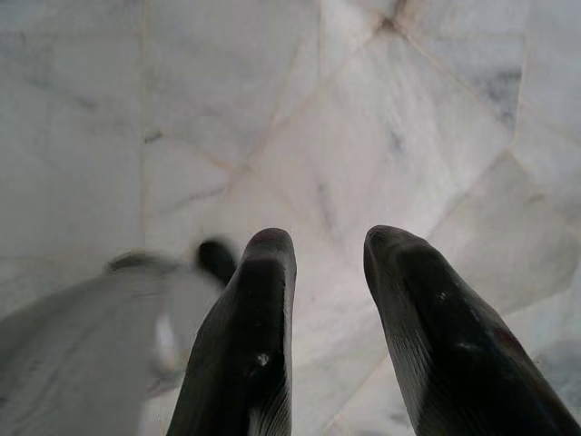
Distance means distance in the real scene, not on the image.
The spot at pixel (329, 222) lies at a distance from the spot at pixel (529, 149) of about 15.7 inches.
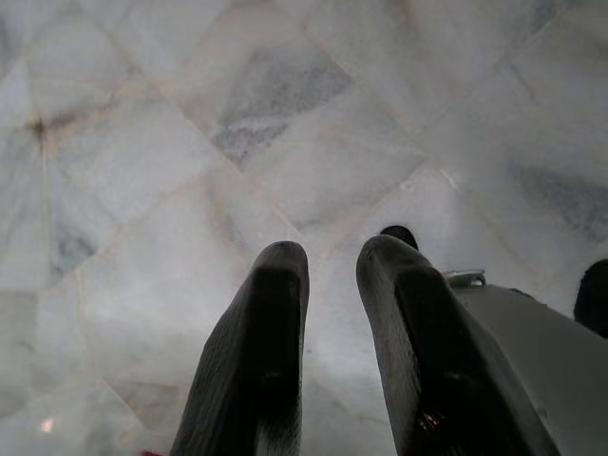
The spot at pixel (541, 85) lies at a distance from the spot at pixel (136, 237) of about 29.8 inches.
